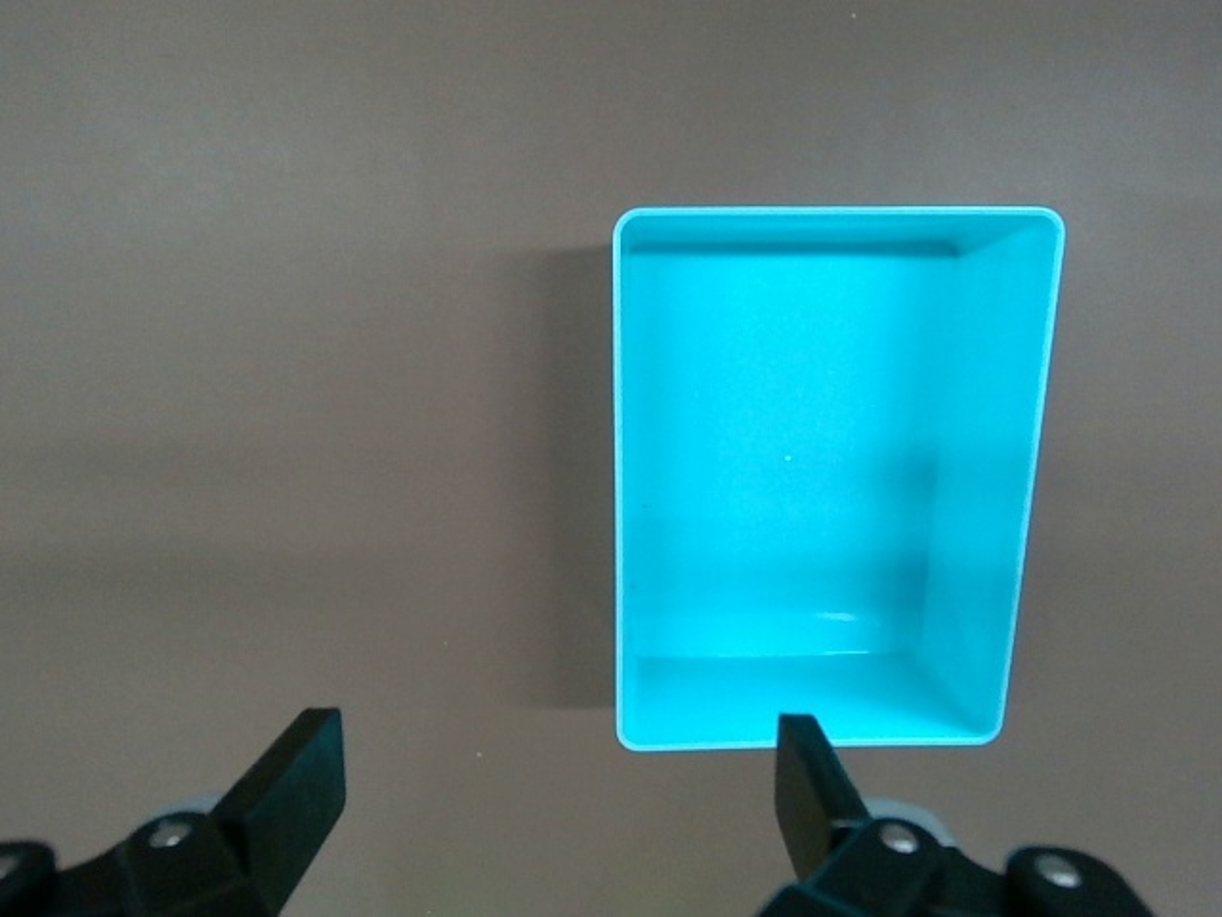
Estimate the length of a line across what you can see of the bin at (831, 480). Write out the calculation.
True size ~ 25.7 cm
Edge pixels: (616, 479), (1036, 477)
Apparent size = sqrt((1036 - 616)**2 + (479 - 477)**2) = 420 px
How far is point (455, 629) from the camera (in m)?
0.536
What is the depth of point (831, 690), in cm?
50.1
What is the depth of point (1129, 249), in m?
0.484
